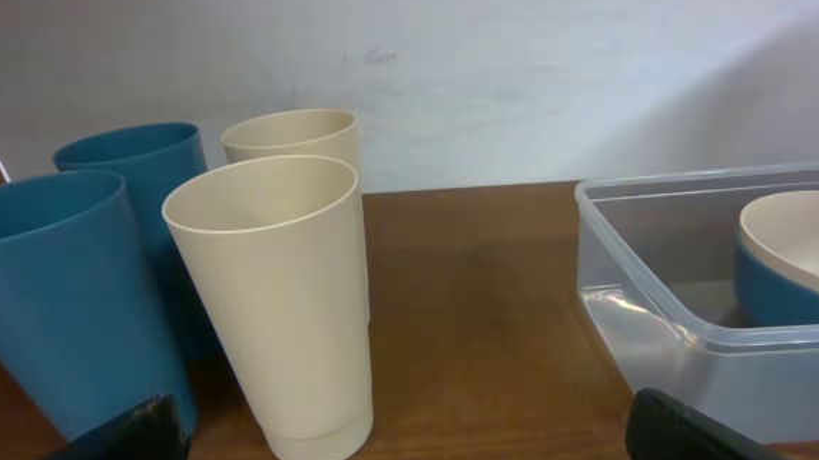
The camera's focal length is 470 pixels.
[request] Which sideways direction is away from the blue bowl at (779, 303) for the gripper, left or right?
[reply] Left.
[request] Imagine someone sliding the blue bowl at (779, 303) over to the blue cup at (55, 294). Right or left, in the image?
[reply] Left.
